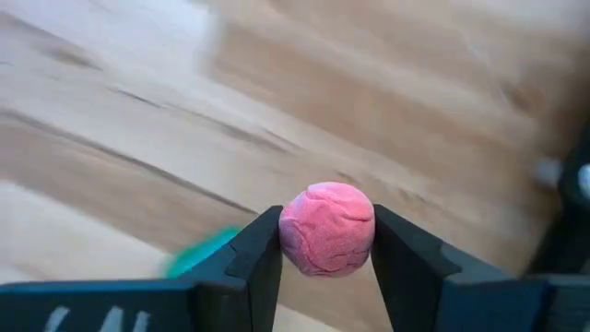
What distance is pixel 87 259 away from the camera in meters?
0.18

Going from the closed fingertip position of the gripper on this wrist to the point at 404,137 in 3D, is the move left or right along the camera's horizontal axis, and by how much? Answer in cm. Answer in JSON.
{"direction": "right", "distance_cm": 4.7}

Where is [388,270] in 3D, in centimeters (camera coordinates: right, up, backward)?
(2.5, -2.9, -8.4)

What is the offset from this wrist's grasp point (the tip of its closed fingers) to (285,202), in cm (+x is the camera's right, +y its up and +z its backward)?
(-1.9, -0.1, -6.4)

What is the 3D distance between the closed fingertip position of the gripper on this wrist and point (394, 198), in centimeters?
7.4

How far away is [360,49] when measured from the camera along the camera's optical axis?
0.16 meters

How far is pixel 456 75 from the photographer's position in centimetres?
15.9

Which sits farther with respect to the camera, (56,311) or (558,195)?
(558,195)

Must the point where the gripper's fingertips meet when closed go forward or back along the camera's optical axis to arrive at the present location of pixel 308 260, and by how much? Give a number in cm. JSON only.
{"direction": "back", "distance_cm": 2.5}

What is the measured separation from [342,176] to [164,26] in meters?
0.13

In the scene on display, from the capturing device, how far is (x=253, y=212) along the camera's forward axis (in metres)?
0.17

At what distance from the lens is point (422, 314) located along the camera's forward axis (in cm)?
6.7

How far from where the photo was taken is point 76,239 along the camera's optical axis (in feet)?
0.60

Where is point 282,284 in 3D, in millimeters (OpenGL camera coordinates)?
(-10, -66, -168)

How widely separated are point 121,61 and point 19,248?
0.14 metres

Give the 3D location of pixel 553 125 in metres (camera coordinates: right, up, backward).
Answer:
(0.136, 0.022, -0.159)

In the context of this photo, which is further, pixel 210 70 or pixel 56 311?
pixel 210 70

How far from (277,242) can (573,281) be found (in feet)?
0.22

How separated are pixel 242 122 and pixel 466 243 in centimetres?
14.4

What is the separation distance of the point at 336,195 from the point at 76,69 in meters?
0.17

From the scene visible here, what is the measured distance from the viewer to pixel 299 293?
0.17 metres

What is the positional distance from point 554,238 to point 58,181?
285mm

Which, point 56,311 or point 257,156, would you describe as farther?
point 257,156

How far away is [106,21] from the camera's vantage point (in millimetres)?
167

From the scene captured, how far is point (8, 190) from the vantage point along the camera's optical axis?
18.2 centimetres
